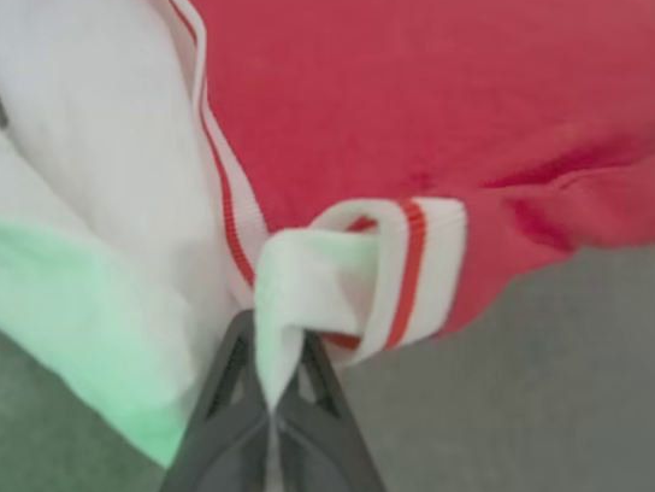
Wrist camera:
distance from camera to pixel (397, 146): 7 in
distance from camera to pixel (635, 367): 9 in
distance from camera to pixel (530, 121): 8 in
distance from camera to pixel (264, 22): 7 in
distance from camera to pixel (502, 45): 9 in
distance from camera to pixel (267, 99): 7 in
